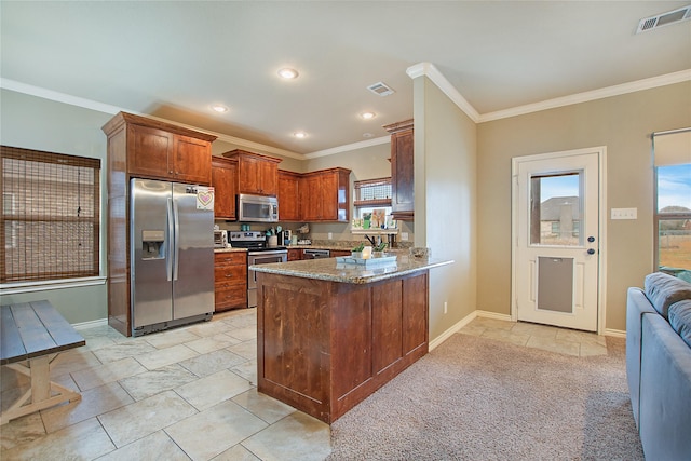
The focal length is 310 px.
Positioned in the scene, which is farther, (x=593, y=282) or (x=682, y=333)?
(x=593, y=282)

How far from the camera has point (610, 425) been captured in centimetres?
193

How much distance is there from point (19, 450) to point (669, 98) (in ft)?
19.6

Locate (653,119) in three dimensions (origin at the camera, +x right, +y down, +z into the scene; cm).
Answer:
(327, -118, 331)

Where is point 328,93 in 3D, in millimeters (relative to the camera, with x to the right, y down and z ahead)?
(-194, -1591, 3619)

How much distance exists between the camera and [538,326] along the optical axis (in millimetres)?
3912

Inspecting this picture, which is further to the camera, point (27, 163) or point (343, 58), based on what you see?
point (27, 163)

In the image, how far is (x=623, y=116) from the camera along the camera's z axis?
3.46 m

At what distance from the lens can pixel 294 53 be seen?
2781 mm

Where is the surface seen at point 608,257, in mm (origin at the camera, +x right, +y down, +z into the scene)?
(2983, 306, 3539)

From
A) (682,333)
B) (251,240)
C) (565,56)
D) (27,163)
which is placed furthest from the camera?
(251,240)

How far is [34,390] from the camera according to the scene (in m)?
2.09

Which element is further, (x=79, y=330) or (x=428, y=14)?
(x=79, y=330)

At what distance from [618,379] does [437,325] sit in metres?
1.48

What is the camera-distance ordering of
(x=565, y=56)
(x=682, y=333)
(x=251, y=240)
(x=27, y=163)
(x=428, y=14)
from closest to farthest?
1. (x=682, y=333)
2. (x=428, y=14)
3. (x=565, y=56)
4. (x=27, y=163)
5. (x=251, y=240)

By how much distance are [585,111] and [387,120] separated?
7.83 ft

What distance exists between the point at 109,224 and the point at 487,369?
14.9 ft

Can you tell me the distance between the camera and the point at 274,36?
8.32 ft

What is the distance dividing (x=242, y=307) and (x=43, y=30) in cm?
376

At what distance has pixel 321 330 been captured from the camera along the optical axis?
1961 millimetres

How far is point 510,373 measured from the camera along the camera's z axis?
8.76ft

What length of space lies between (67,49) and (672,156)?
19.2ft

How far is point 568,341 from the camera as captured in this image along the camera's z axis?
3.40 metres
